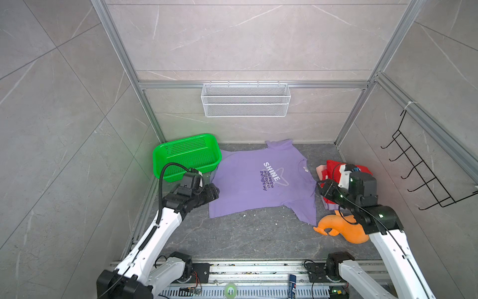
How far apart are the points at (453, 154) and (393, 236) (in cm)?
36.9
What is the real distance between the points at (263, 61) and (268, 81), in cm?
10.1
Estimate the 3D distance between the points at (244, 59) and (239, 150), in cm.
53.7
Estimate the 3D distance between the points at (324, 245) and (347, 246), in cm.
10.5
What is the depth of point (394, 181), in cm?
83.0
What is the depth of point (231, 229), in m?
0.871
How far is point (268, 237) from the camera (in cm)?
84.7
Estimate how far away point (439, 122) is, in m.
0.632
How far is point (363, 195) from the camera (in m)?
0.505
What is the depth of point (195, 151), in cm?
118.2
